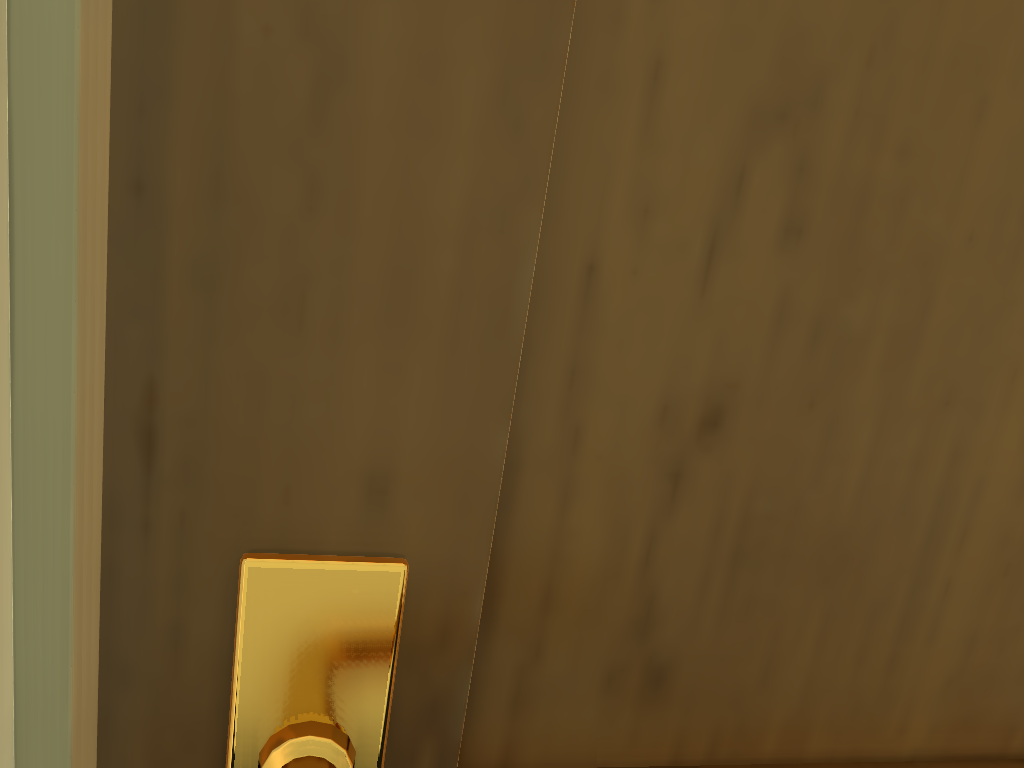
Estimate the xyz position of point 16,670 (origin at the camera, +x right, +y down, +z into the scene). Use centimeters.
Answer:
(-10.5, 6.1, 19.6)

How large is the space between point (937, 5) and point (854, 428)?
11.6 centimetres

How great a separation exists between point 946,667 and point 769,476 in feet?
0.342

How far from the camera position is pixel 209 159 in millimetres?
200

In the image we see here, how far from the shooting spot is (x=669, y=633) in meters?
0.281

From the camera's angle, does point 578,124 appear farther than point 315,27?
Yes

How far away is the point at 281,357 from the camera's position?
0.217 meters

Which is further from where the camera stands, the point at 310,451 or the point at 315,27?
the point at 310,451

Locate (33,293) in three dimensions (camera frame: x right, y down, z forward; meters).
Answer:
(-0.090, -0.017, 0.173)

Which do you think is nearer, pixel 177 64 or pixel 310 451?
pixel 177 64

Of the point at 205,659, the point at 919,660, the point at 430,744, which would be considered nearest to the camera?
the point at 205,659

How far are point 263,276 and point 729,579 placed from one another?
0.538ft

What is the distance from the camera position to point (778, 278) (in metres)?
0.251

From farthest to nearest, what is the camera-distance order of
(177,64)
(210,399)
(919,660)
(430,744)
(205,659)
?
(919,660), (430,744), (205,659), (210,399), (177,64)

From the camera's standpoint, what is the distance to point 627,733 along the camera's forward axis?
0.290 m

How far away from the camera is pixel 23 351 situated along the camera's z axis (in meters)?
0.176

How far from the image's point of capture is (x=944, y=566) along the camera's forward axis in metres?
0.294

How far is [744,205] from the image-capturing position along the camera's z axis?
0.243 m

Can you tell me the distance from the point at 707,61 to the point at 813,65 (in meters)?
0.029

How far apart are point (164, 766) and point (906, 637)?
229mm

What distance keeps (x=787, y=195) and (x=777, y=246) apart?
14mm

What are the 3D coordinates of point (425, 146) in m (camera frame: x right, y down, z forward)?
(-0.020, -0.054, 0.208)

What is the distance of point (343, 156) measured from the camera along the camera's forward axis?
0.674 feet
